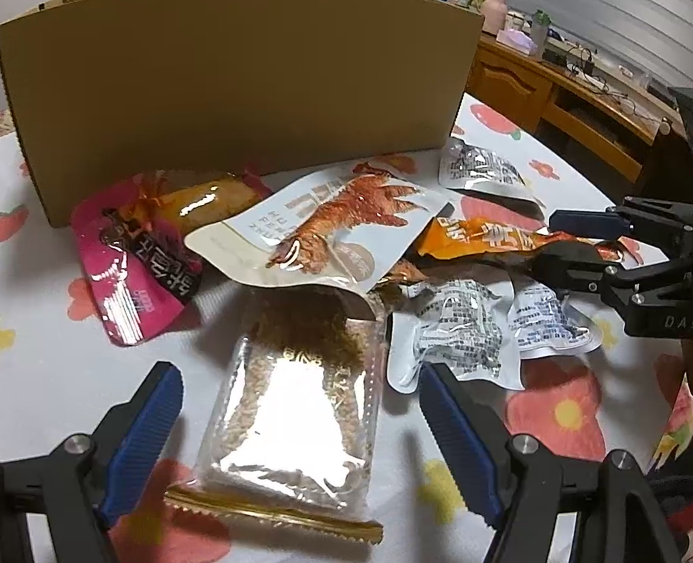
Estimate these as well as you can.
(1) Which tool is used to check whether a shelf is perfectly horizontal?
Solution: A spirit level
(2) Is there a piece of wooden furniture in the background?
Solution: Yes, a wooden desk stands in the background at the upper right.
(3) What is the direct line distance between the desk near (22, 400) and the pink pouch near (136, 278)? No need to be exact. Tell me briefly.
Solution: About 75 mm.
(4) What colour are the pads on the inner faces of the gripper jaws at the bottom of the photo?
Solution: The pads are blue.
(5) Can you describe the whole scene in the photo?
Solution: Several packaged snacks lie on a table covered with a patterned cloth, with a brown cardboard panel or box standing behind them. Gripper jaws reach in from the bottom, and another black gripper is visible on the right. A wooden desk with assorted items on it is in the background.
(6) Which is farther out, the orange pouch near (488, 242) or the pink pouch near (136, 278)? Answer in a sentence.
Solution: It would be the orange pouch.
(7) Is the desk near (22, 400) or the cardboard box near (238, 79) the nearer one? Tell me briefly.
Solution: Going with the desk.
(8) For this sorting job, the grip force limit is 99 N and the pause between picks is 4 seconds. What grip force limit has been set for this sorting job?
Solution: The grip force limit is 99 N.
